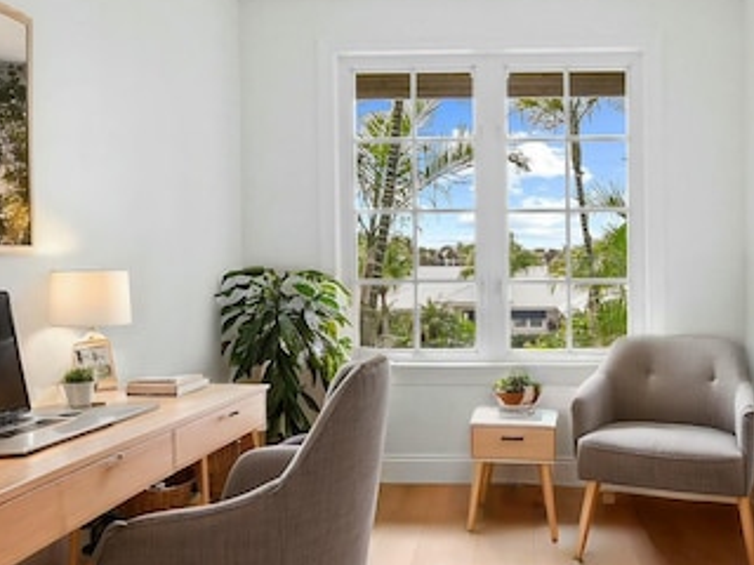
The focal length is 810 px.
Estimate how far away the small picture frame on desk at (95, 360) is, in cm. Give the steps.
Opposite edges: (97, 332), (97, 391)
Actual span ≈ 19.6 cm
Span in the image = 391 - 332 = 59 px
Depth = focal length × actual span / span in the image = 810 × 19.6 / 59 = 269.1 cm
